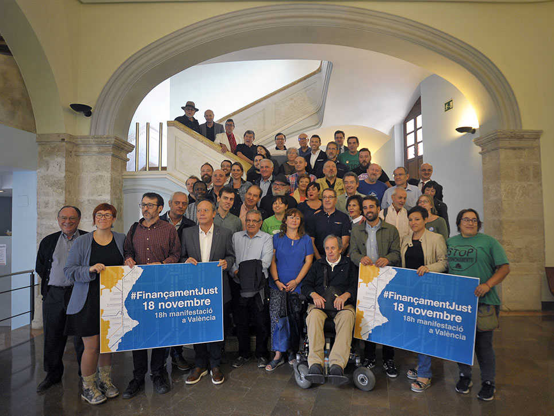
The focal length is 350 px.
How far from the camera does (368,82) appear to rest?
1047cm

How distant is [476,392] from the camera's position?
120 inches

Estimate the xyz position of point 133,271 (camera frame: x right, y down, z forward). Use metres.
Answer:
(-1.27, 0.56, 3.07)

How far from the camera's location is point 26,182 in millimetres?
5321

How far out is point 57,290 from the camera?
124 inches

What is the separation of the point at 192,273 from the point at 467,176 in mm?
7244

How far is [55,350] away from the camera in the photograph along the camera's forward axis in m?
3.18

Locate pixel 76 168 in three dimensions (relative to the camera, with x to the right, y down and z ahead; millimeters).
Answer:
(-3196, -627, 5515)

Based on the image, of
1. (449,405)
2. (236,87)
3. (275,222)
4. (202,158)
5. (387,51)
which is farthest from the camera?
(236,87)

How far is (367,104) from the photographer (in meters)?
11.7

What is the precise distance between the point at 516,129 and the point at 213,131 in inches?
236

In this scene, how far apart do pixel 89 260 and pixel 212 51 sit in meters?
4.57

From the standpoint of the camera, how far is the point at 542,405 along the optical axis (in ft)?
9.35

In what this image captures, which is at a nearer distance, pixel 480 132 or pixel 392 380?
pixel 392 380

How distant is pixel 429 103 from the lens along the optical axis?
32.4 feet

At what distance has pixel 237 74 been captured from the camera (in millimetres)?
14029

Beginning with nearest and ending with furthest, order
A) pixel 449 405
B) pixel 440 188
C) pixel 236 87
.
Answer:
pixel 449 405 → pixel 440 188 → pixel 236 87

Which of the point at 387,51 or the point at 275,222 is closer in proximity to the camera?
the point at 275,222

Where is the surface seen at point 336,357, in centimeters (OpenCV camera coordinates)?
(52, 131, 307)

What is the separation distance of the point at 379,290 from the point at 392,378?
2.81ft

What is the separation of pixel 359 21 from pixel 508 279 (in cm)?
481

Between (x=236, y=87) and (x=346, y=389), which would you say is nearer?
(x=346, y=389)

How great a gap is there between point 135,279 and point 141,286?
88mm
